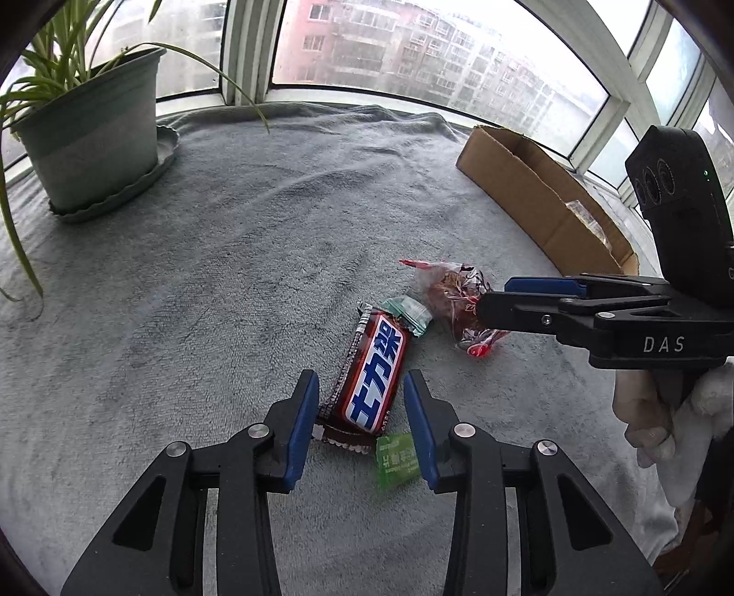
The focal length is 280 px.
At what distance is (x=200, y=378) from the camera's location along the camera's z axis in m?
0.12

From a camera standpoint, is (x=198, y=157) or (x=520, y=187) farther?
(x=520, y=187)

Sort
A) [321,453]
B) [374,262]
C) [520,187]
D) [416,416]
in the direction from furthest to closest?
1. [520,187]
2. [374,262]
3. [321,453]
4. [416,416]

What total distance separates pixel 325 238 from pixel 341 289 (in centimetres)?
4.2

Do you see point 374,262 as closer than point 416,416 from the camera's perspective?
No

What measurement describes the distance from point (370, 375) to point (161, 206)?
0.20 meters

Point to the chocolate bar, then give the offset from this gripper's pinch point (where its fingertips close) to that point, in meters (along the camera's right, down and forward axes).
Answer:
(374, 378), offset (0.006, -0.002, -0.007)

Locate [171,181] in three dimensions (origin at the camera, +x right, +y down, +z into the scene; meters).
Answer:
(-0.162, -0.106, 0.183)

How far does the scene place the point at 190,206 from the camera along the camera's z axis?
0.569ft

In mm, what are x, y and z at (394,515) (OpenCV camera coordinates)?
(16, 101, 107)

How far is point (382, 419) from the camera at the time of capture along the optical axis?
4.61 inches

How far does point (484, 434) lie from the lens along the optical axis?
73mm

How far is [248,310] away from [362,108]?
0.34m

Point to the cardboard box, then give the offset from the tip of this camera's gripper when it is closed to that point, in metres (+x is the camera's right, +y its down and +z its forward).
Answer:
[537,193], offset (0.183, -0.151, 0.105)

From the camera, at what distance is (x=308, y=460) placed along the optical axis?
0.11 metres

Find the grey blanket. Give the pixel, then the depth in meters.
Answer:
(230, 257), 0.160 meters

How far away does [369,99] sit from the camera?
34.2cm

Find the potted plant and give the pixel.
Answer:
(92,138)

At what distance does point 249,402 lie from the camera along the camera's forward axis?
121 mm

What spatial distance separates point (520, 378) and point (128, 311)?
252 mm

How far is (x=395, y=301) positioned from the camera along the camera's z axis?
154mm
